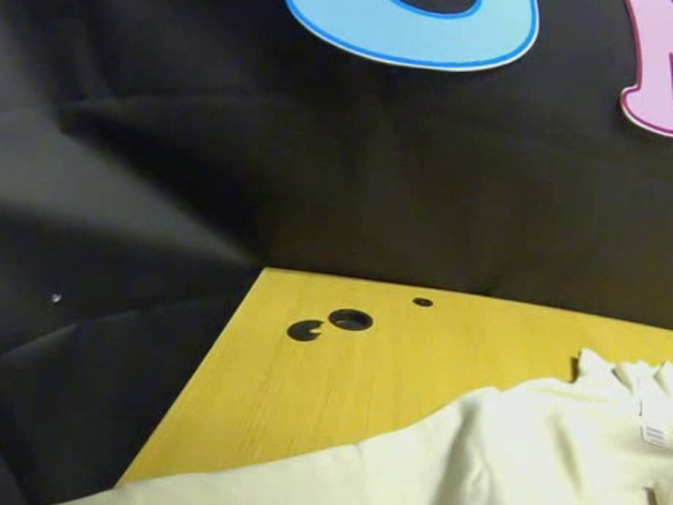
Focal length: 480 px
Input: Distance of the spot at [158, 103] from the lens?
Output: around 54.7 cm
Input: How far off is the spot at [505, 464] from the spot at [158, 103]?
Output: around 57.8 cm
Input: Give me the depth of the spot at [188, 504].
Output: around 26.6 cm
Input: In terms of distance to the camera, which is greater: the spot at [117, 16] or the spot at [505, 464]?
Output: the spot at [117, 16]
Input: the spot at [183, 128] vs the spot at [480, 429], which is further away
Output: the spot at [183, 128]
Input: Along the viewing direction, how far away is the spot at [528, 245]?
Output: around 62.4 cm
